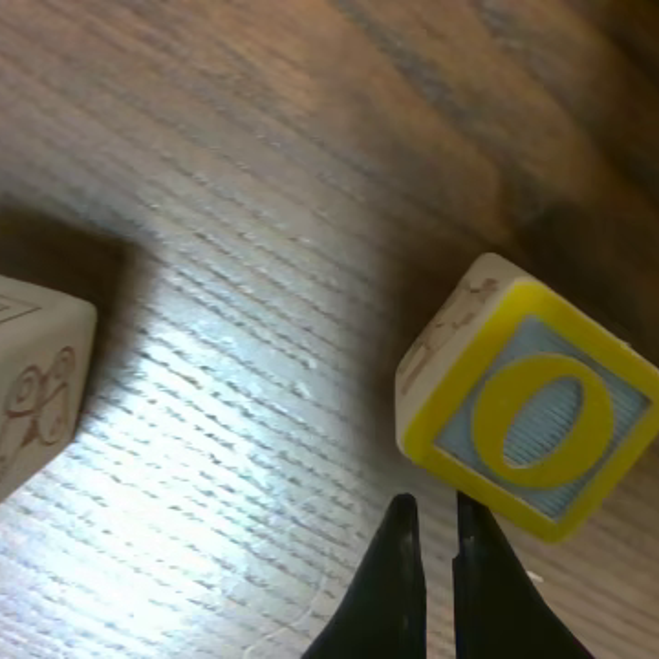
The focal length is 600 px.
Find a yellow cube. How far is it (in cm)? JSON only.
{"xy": [533, 405], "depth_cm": 8.2}
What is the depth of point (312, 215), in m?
0.103
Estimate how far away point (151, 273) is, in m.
0.104
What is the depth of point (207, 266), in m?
0.104
